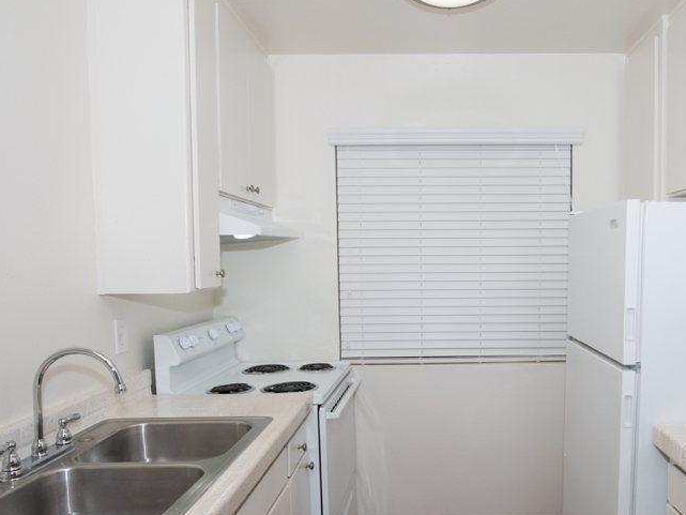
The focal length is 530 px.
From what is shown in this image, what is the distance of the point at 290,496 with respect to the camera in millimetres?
1779

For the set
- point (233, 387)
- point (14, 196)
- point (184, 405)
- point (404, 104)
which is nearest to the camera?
point (14, 196)

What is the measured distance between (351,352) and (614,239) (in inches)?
64.3

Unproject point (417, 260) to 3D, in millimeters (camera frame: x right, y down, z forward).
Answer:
(416, 22, 2793)

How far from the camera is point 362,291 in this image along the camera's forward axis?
2.84 metres

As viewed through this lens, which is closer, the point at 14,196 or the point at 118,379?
the point at 118,379

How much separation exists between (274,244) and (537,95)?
1.58m

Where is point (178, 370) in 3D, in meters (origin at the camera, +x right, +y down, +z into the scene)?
(-0.62, 0.46, 2.24)

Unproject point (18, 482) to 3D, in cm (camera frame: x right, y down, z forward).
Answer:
(-75, 55, 141)

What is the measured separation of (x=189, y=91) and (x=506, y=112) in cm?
155

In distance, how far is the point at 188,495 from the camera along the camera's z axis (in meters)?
1.22

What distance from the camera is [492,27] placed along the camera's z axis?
2408mm

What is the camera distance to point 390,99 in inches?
111

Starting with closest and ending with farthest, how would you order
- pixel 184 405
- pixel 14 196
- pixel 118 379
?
pixel 118 379, pixel 14 196, pixel 184 405

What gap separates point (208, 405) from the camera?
197cm

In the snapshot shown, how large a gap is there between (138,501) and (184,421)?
1.08 feet

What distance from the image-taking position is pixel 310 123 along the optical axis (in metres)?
2.90

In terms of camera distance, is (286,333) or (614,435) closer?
(614,435)

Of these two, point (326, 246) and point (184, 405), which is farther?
point (326, 246)

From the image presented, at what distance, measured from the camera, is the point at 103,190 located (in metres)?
2.01

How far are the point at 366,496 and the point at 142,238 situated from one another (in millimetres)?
1741

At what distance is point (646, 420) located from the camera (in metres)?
1.43

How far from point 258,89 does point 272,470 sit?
1.78m
